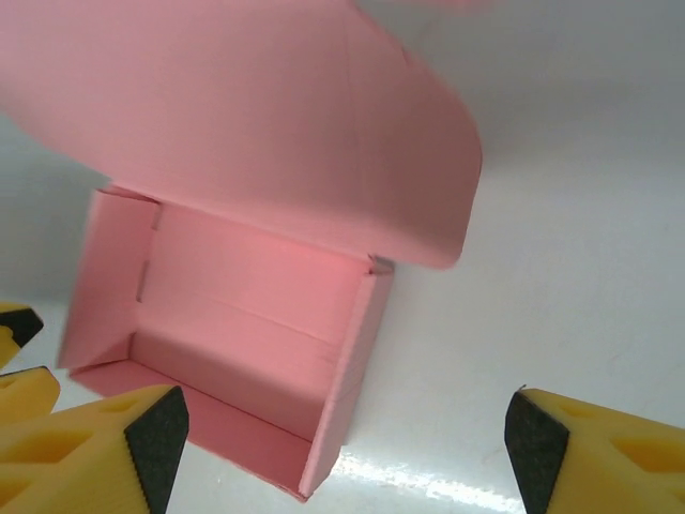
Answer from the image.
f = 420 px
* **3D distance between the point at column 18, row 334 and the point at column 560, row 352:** 269 mm
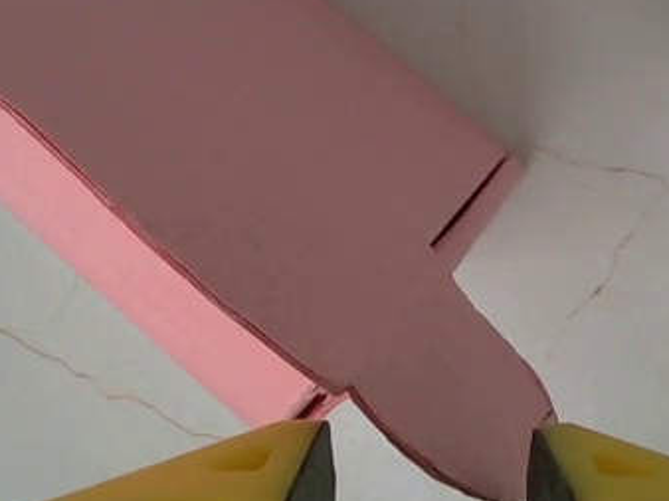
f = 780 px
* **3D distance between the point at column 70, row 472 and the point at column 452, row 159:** 183 mm
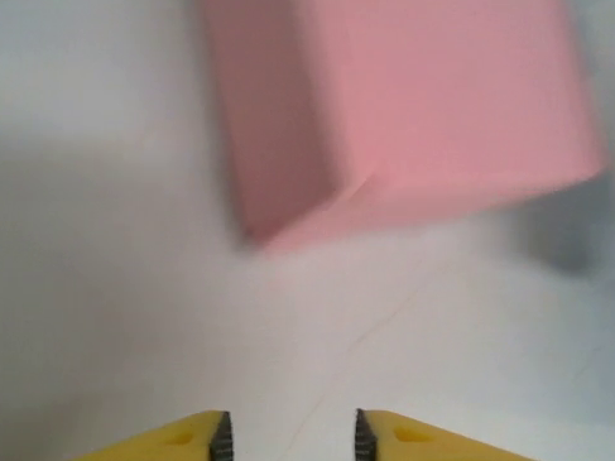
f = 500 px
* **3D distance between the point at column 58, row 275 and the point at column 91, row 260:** 7 mm
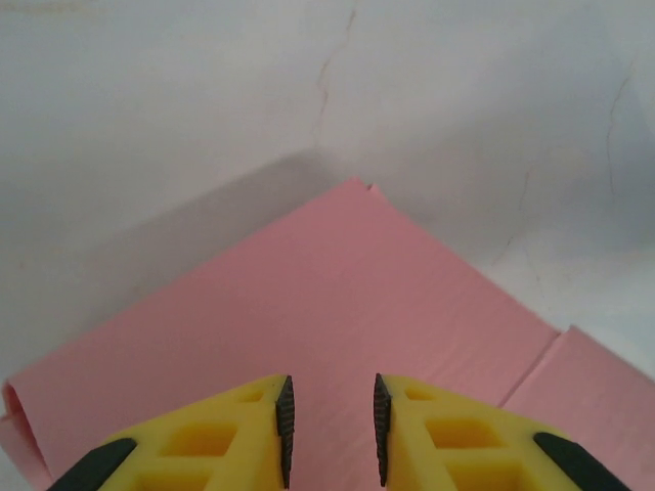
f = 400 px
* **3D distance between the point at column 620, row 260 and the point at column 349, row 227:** 276 mm
